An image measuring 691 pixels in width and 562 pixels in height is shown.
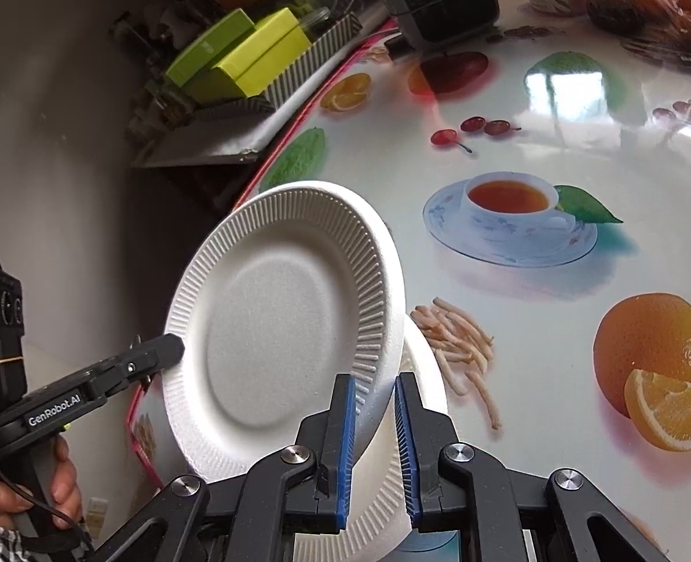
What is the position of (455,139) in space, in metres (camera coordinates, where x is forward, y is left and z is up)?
(0.242, -0.080, 0.106)

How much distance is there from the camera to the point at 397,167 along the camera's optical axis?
0.259 metres

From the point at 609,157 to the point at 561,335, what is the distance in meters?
0.122

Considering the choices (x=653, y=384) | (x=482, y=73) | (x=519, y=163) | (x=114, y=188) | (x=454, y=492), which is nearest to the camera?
(x=454, y=492)

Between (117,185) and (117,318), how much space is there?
0.414m

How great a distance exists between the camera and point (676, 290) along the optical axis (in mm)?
118

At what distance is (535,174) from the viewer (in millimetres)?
192

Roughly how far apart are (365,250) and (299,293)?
4.5 cm

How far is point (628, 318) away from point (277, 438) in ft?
0.583

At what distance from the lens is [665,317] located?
11.7 centimetres

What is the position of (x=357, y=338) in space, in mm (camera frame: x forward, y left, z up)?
(143, -5, -23)

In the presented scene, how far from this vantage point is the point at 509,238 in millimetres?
183

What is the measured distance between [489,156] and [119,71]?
1076 millimetres

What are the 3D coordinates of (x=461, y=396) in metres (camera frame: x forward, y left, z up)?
(0.159, -0.056, -0.056)

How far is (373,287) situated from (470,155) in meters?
0.145

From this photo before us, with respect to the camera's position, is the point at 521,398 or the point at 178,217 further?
the point at 178,217

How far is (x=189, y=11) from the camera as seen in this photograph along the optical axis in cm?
63.2

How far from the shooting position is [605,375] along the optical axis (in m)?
0.125

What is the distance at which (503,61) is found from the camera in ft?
0.854

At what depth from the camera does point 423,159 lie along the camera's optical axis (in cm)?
24.9

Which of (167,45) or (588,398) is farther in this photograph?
(167,45)

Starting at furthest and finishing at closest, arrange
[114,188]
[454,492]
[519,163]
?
[114,188], [519,163], [454,492]

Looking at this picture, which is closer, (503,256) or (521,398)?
(521,398)
